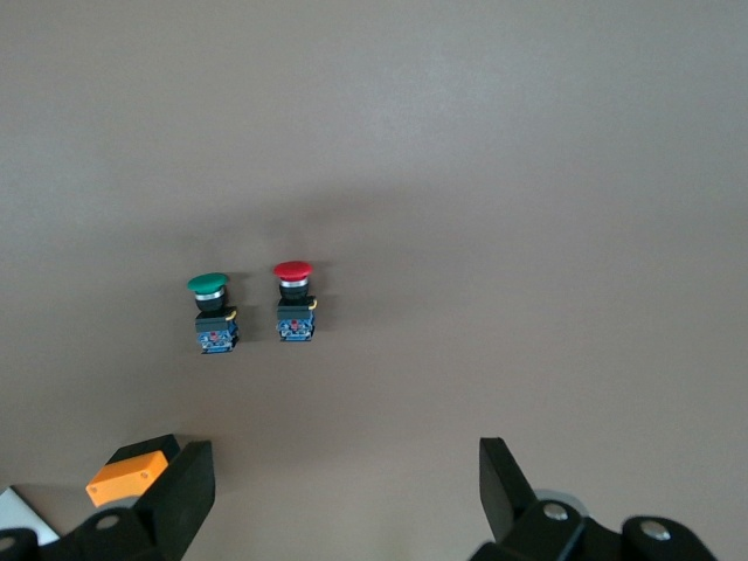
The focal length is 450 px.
Suppose the green-capped button at (208, 283) were carried across to the other side of the gripper. Would the gripper then be to the left of it, as the camera sees it?
=> yes
To centre the green-capped button at (208, 283) in a zoomed-in view, which direction should the view window pan, right or left?
=> left
